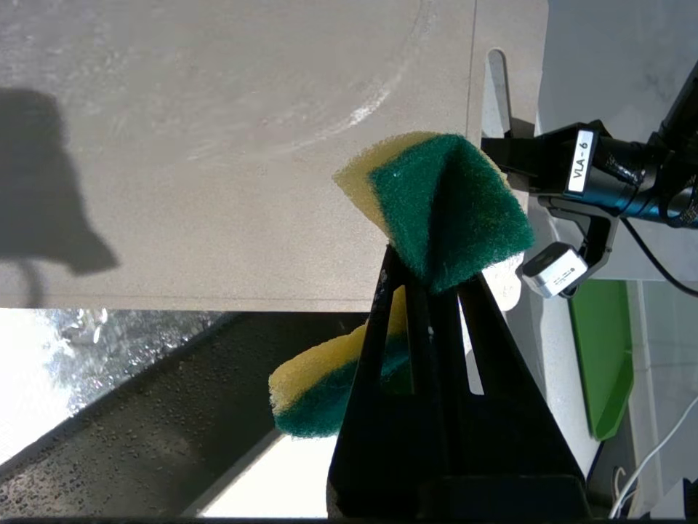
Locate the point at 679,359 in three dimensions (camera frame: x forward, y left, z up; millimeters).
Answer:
(972, -716, -212)

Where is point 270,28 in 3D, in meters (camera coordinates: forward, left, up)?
(0.288, 0.047, 0.139)

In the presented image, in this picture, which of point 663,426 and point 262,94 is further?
point 663,426

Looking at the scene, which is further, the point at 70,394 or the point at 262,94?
the point at 70,394

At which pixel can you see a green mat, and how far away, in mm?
[600,356], 895 mm

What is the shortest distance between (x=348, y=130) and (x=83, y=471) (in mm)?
339

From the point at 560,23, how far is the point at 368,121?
37.0cm

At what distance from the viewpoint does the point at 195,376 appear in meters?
0.48

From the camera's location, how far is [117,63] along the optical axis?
10.73 inches

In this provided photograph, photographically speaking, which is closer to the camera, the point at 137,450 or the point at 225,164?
the point at 225,164

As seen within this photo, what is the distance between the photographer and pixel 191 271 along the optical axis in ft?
0.95

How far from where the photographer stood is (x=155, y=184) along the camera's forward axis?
28.2 centimetres

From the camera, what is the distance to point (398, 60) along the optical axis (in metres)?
0.30

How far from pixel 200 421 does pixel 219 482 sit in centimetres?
9.9

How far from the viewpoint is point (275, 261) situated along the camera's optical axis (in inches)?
11.81

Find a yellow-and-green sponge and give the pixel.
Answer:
[450,204]

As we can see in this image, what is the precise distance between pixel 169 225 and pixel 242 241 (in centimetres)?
4.2

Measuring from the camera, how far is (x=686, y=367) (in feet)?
3.18

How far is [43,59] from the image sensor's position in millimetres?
267
